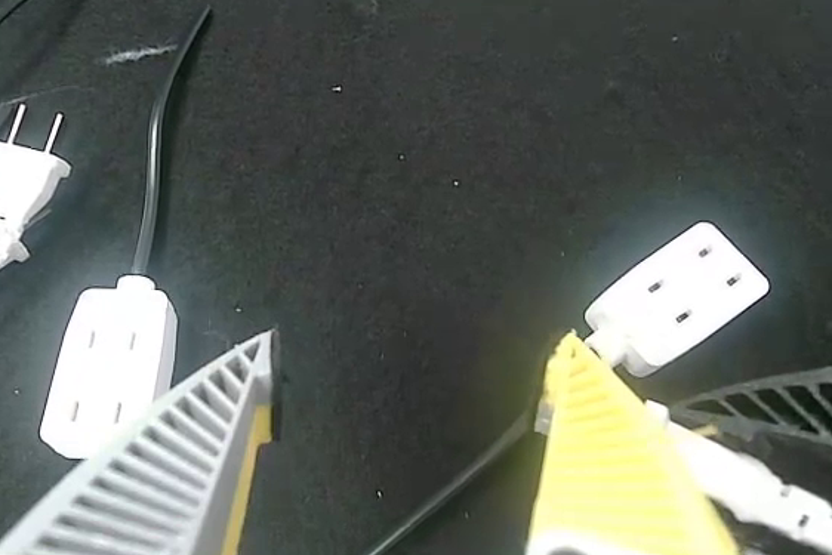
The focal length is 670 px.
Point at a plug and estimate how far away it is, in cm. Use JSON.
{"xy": [696, 284], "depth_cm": 21.0}
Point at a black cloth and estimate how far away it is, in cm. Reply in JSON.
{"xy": [446, 117], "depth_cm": 26.9}
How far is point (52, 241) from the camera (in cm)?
24.0
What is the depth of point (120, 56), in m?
0.282
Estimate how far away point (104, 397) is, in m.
0.194
